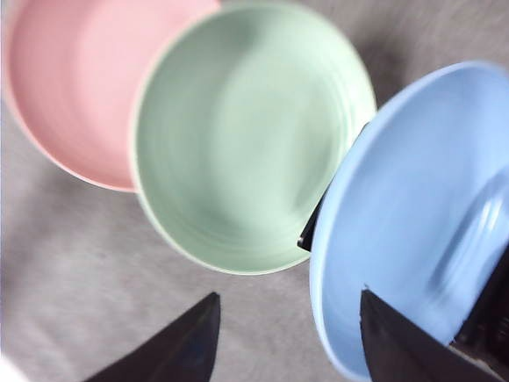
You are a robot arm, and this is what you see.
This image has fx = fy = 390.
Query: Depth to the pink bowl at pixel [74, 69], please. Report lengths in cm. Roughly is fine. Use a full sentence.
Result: The z-distance from the camera to the pink bowl at pixel [74, 69] is 34 cm.
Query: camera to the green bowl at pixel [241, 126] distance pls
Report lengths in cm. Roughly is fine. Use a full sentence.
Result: The scene depth at the green bowl at pixel [241, 126] is 30 cm.
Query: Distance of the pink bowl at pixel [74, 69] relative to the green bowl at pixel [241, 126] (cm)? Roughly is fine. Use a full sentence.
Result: The distance of the green bowl at pixel [241, 126] from the pink bowl at pixel [74, 69] is about 16 cm.
